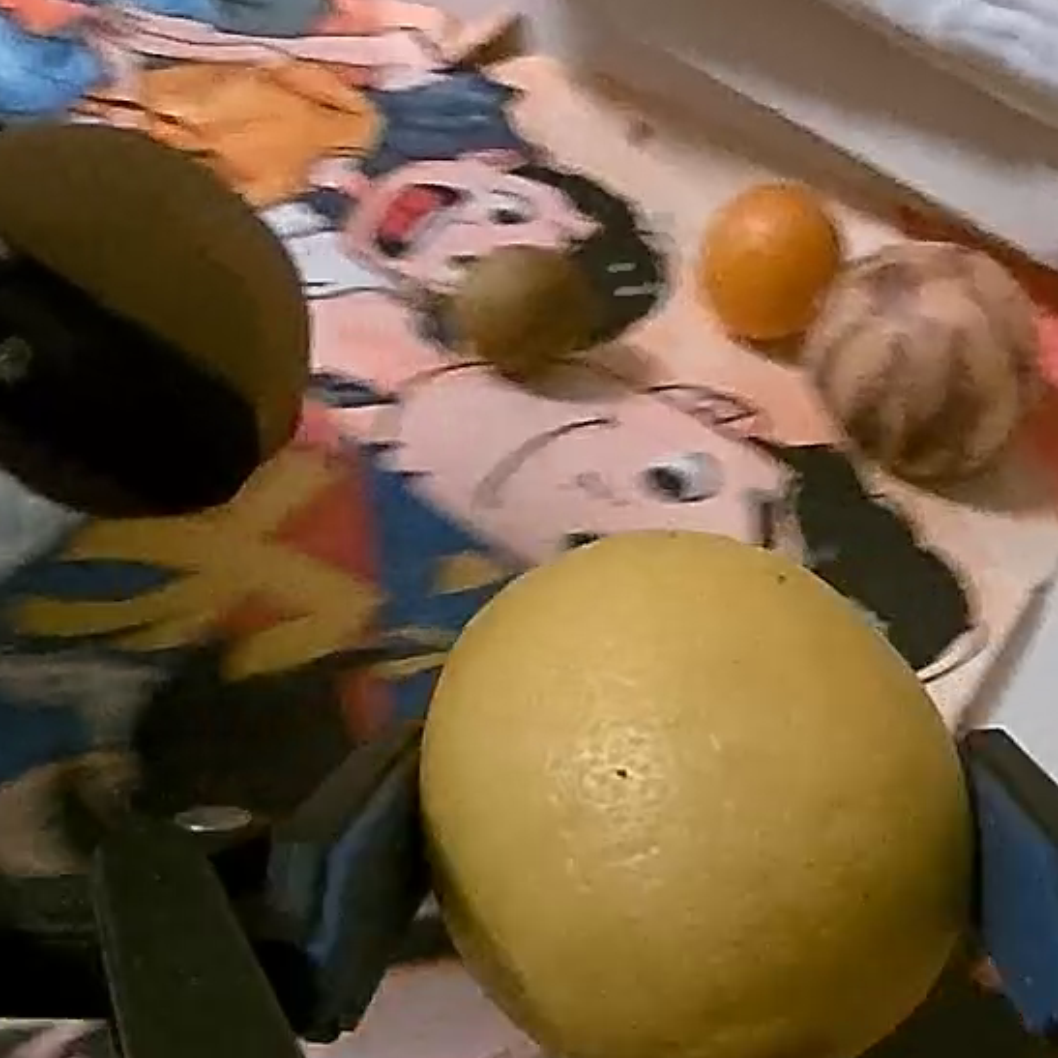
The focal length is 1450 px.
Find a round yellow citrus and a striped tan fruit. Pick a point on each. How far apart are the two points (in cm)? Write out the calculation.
Round yellow citrus: at (695, 803), depth ≈ 11.2 cm
Striped tan fruit: at (921, 349), depth ≈ 28.9 cm
Gap in the image plane ≈ 6.3 cm
Depth gap = 28.9 - 11.2 = 17.7 cm
Straight-line distance = √(gap in the image plane² + depth gap²) = √(6.3² + 17.7²) = 18.8 cm
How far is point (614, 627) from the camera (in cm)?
12.3
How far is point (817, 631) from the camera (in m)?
0.12
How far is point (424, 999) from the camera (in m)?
0.18
